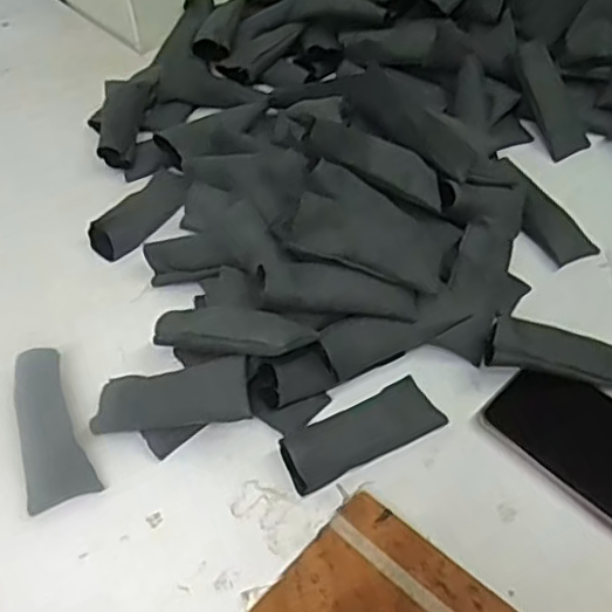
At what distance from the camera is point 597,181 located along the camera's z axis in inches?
24.36

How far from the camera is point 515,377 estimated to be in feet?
1.589

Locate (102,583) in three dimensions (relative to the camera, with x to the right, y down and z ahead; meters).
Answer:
(-0.115, 0.157, 0.409)

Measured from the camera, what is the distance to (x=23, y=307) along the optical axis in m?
0.542

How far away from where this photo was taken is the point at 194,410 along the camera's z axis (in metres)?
0.455

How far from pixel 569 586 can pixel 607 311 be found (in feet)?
0.701

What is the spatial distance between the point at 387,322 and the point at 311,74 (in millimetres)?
336

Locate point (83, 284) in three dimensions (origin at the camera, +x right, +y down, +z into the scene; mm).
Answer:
(-170, -16, 553)

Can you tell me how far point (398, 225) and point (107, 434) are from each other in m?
0.234

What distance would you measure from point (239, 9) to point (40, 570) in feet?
1.869

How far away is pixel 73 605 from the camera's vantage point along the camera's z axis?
40.1 centimetres

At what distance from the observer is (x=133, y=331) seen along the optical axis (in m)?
0.518

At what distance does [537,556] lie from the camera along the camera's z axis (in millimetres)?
422

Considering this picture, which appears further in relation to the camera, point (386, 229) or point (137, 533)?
point (386, 229)

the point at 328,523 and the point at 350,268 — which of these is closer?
the point at 328,523

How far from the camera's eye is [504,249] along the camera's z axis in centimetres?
52.9

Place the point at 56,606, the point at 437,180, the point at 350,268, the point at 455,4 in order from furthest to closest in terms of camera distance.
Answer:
1. the point at 455,4
2. the point at 437,180
3. the point at 350,268
4. the point at 56,606

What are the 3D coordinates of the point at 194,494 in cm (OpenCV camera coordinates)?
(-6.8, 11.5, 44.3)

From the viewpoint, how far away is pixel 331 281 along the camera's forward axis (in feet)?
1.514

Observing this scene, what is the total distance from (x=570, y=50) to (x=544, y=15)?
0.133 feet

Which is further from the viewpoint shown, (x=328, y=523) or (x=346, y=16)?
(x=346, y=16)

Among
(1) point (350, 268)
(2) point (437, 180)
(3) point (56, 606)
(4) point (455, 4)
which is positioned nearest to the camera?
(3) point (56, 606)

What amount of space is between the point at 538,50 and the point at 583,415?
336 millimetres
